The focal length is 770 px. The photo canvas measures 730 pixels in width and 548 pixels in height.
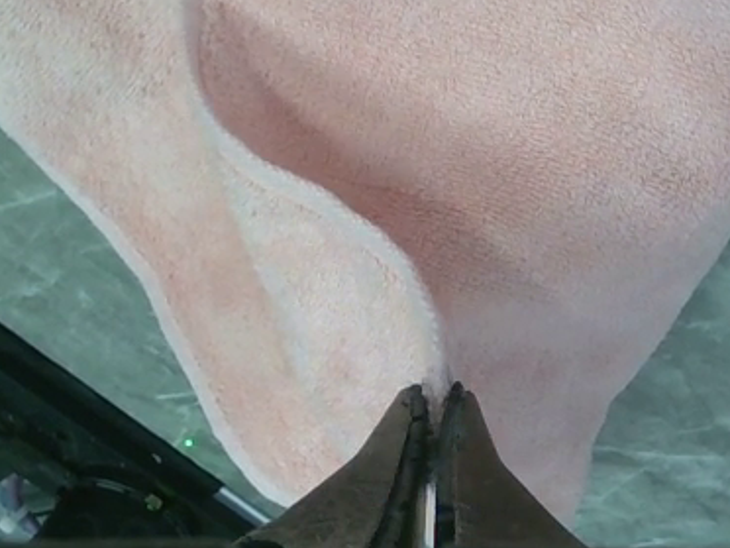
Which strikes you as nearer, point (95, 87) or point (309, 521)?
point (309, 521)

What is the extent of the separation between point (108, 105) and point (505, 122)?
0.401 ft

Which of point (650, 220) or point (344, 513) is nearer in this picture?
point (344, 513)

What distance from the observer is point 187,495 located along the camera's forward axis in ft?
1.233

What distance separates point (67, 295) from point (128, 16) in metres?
0.132

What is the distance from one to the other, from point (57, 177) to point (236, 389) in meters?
0.088

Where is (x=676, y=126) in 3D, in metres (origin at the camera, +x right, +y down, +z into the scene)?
(0.075, -0.035, 0.179)

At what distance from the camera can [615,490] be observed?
11.67 inches

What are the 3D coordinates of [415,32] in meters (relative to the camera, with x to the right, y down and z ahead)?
(0.013, -0.060, 0.196)

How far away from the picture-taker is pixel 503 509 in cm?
8.4

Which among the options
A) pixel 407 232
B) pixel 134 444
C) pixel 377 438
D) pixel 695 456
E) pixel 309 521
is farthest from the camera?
pixel 134 444

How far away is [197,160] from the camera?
245 millimetres

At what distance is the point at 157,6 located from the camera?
22.1 centimetres

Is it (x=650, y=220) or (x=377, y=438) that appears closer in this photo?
(x=377, y=438)

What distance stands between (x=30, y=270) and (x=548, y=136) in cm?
21.5

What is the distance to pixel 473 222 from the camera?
21.0 centimetres

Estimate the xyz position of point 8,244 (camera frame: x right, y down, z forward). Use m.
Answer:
(-0.133, -0.011, 0.309)

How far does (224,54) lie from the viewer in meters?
0.214

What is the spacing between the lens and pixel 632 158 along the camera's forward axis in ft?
0.610

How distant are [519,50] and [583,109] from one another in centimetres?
2.1

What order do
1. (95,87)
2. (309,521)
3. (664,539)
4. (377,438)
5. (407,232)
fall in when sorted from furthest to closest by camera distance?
(664,539)
(95,87)
(407,232)
(377,438)
(309,521)

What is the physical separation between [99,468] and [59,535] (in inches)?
1.39

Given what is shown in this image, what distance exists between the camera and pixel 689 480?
0.281 meters
